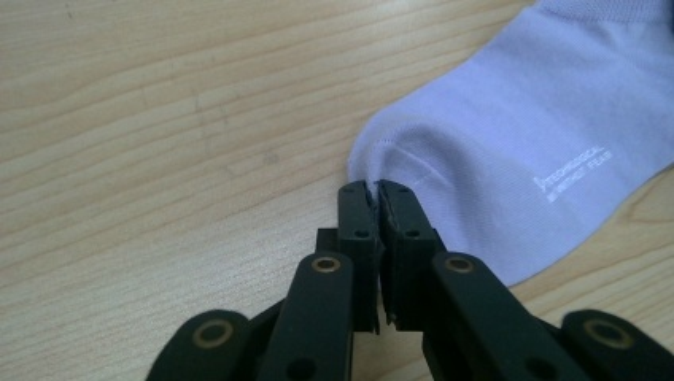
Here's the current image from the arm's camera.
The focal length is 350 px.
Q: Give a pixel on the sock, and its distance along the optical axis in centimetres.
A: (557, 119), 12.7 cm
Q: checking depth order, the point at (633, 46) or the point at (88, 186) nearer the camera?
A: point at (88, 186)
